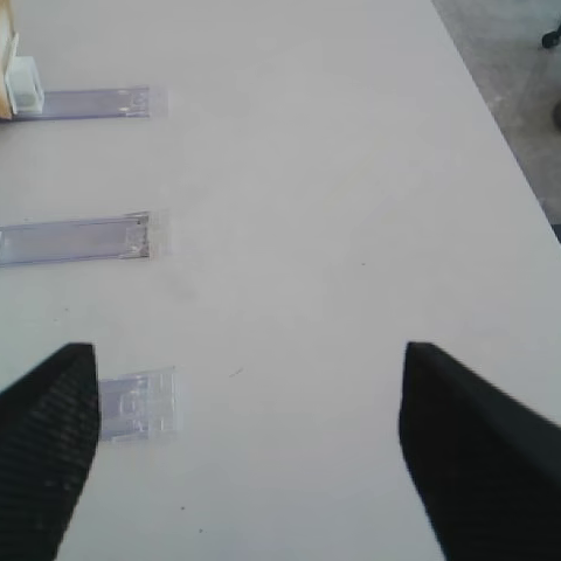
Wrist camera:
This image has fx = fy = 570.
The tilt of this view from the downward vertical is 35 deg.
